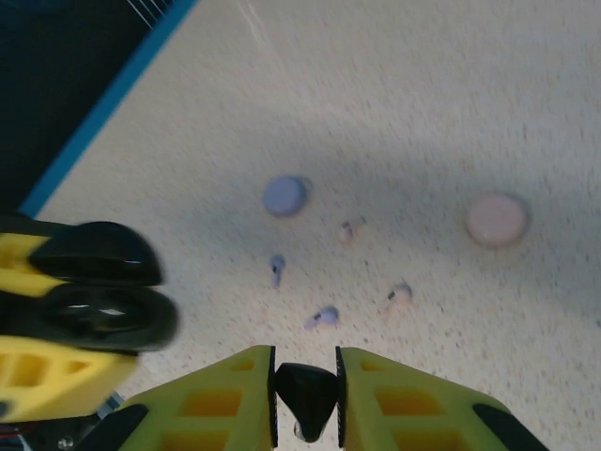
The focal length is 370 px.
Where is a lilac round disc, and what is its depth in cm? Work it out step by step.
Pixel: (285, 196)
Edge pixels: (265, 206), (304, 187)
Apparent size = √((304 − 265)² + (206 − 187)²) = 43 px
Physical size ≈ 4.9 cm
Depth = focal length × physical size ÷ apparent size = 370 × 4.9 ÷ 43 = 42.2 cm
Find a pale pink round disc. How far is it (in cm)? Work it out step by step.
Pixel: (498, 220)
Edge pixels: (496, 194), (496, 246)
Apparent size = 246 − 194 = 52 px
Physical size ≈ 4.8 cm
Depth = focal length × physical size ÷ apparent size = 370 × 4.8 ÷ 52 = 34.2 cm
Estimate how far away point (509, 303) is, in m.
0.31
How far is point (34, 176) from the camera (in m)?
0.65
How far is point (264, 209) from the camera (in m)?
0.44
